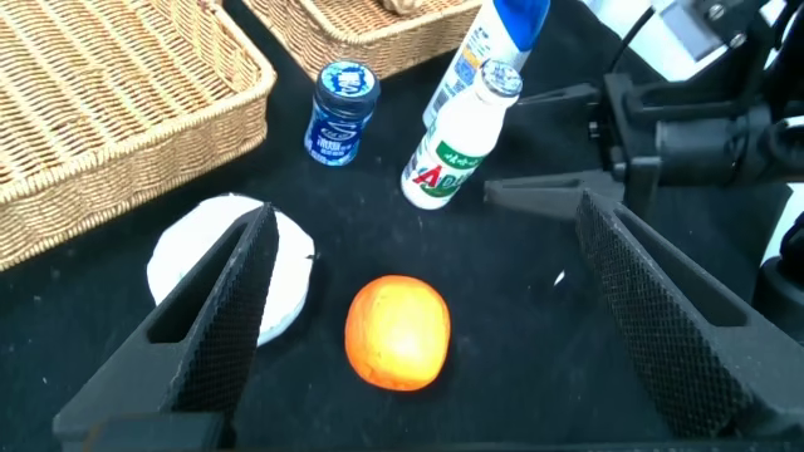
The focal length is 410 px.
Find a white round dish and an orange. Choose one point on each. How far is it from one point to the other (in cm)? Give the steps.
White round dish: pixel (288, 273), depth ≈ 27.7 cm
Orange: pixel (398, 332), depth ≈ 24.9 cm
Gap in the image plane ≈ 8.2 cm
Depth gap = 27.7 - 24.9 = 2.8 cm
Straight-line distance = √(gap in the image plane² + depth gap²) = √(8.2² + 2.8²) = 8.7 cm
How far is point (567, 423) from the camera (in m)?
0.323
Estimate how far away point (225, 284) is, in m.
0.082
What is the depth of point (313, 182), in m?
0.357
